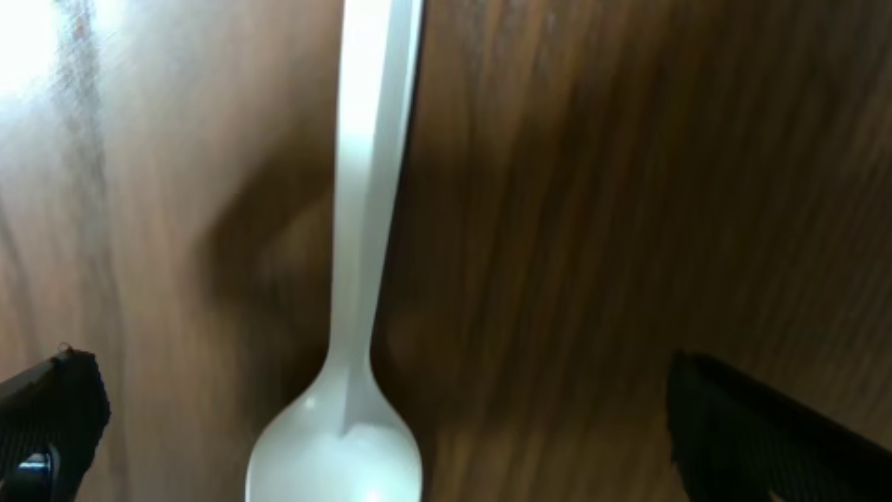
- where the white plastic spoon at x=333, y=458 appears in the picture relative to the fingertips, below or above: below
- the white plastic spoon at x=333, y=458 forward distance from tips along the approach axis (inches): 0.8
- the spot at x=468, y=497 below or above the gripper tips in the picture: below
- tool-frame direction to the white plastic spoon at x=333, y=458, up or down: down
